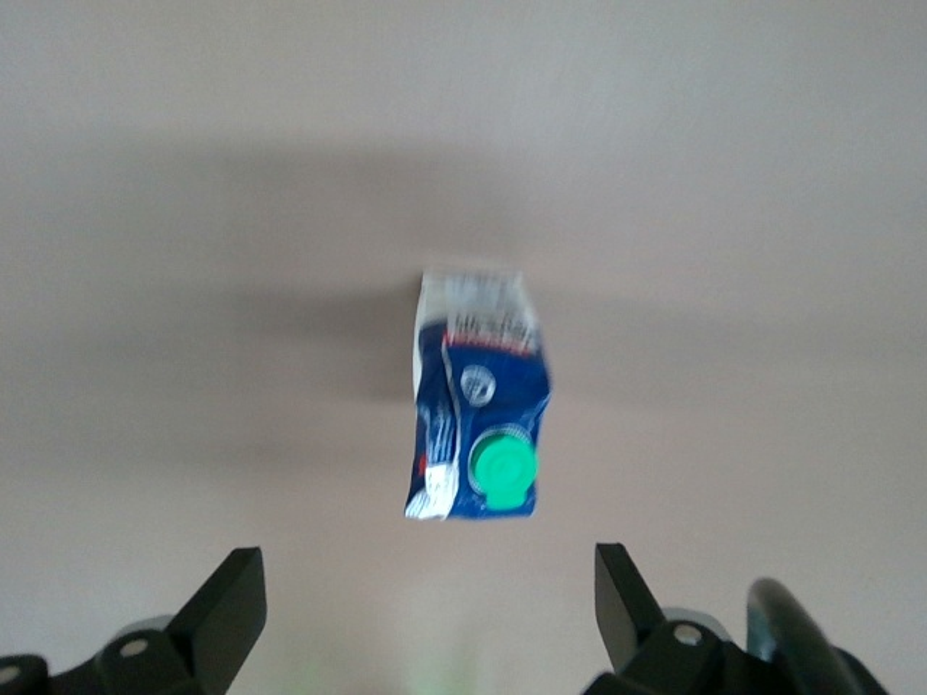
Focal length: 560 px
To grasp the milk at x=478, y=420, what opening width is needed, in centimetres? roughly 6.3 cm
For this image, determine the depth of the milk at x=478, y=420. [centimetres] Close to 25.2 cm.
